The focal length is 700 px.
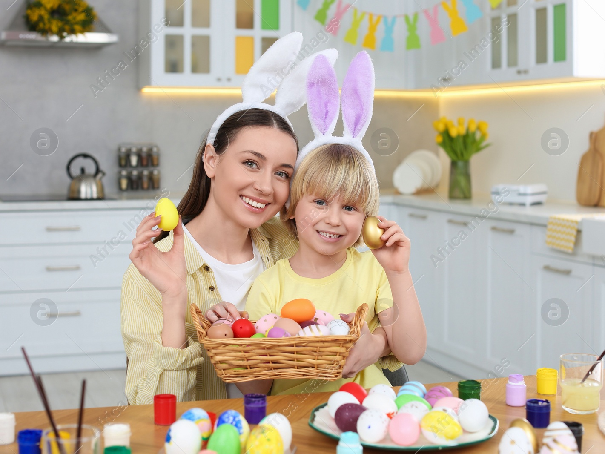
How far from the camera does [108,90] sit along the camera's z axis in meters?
4.20

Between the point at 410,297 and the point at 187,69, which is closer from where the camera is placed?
the point at 410,297

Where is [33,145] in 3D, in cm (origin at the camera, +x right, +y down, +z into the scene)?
(-157, -48, 410)

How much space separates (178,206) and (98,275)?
81.2 inches

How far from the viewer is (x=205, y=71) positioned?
3.99m

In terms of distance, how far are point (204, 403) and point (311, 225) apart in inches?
21.4

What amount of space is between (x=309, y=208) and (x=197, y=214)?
41 centimetres

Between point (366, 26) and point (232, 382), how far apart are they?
328 centimetres

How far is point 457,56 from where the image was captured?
13.1 feet

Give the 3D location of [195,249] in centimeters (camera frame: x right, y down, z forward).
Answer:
(-27, 6, 174)

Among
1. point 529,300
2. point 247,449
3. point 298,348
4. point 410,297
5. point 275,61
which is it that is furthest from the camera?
point 529,300

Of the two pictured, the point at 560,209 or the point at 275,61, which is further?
the point at 560,209

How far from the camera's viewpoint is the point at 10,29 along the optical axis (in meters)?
3.98

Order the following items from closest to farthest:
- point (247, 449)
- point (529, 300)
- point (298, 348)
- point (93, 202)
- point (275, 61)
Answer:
1. point (247, 449)
2. point (298, 348)
3. point (275, 61)
4. point (529, 300)
5. point (93, 202)

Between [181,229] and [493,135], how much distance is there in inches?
123

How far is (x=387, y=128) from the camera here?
472 centimetres

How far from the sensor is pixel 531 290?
3092 millimetres

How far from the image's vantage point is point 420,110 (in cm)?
478

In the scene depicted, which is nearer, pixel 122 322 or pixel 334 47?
pixel 122 322

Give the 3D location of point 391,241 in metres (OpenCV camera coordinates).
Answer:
(0.18, 0.03, 1.43)

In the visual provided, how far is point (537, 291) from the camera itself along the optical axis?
305 centimetres

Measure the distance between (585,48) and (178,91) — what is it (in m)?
2.32

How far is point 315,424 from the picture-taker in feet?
3.46
